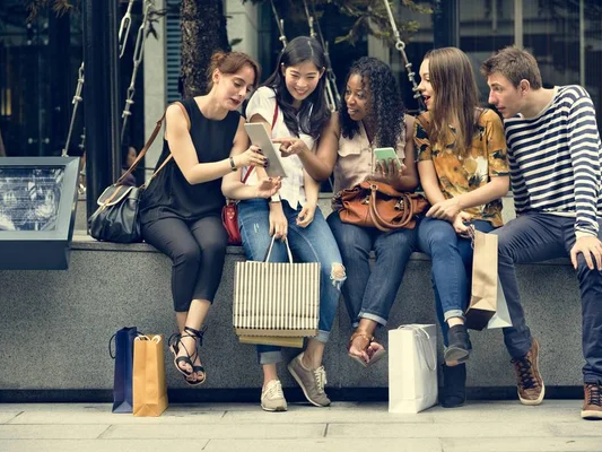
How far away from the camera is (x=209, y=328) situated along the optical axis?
253 inches

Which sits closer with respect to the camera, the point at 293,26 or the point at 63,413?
the point at 63,413

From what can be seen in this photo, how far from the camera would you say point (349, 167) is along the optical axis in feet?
21.3

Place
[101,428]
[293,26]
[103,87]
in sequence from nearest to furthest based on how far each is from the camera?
[101,428] < [103,87] < [293,26]

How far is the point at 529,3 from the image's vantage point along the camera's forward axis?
12.7 m

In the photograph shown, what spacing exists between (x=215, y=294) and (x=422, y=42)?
645 centimetres

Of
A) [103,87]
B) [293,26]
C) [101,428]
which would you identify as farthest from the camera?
[293,26]

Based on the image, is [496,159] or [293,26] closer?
[496,159]

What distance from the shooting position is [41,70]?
535 inches

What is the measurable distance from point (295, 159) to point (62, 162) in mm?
1271

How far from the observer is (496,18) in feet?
41.4

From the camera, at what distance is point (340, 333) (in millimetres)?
6372

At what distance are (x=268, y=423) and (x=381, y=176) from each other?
146cm

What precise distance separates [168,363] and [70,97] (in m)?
7.52

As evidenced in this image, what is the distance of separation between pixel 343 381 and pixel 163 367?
38.6 inches

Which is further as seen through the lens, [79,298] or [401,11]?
[401,11]

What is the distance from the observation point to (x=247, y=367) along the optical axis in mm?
6428

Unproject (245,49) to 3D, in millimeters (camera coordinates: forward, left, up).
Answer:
(12778, 588, 1878)

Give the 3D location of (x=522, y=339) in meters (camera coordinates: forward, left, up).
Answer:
(6.07, -1.12, -0.57)

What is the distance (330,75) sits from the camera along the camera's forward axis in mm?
10517

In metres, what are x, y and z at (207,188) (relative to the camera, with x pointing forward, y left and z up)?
(6.37, 0.50, 0.20)

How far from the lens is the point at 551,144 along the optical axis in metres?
6.19

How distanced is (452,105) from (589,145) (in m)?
0.74
